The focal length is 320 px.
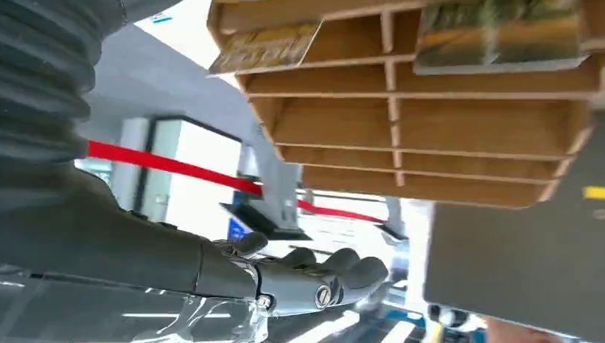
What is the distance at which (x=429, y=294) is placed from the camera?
1.077ft

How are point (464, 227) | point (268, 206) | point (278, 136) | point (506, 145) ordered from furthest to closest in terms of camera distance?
point (268, 206)
point (464, 227)
point (278, 136)
point (506, 145)

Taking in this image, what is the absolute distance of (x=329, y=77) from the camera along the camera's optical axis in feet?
0.673

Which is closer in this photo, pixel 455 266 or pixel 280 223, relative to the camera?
pixel 455 266

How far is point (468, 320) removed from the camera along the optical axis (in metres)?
1.649

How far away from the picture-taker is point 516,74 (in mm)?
166

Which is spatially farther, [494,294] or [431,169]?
[494,294]

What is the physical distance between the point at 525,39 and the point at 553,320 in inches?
11.07

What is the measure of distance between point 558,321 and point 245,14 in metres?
0.354

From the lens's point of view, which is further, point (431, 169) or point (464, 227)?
point (464, 227)

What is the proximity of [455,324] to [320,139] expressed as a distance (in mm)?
1811

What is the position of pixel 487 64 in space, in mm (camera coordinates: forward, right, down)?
(118, 69, -40)

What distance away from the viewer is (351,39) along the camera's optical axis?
0.591 ft

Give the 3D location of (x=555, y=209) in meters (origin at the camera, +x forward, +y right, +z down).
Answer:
(0.324, 0.261, 0.039)

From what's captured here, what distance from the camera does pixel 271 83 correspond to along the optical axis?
21.9 centimetres

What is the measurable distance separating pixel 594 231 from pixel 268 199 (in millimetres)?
1116

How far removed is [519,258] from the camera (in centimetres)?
31.3

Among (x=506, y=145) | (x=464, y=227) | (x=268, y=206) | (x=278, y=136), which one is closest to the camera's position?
(x=506, y=145)

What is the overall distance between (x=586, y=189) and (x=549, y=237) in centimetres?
6.5

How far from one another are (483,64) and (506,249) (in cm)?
27.5

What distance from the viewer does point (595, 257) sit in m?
0.290

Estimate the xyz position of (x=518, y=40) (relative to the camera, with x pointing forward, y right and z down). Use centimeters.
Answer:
(11.8, 8.1, -4.9)

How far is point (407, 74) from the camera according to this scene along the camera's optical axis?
187 mm
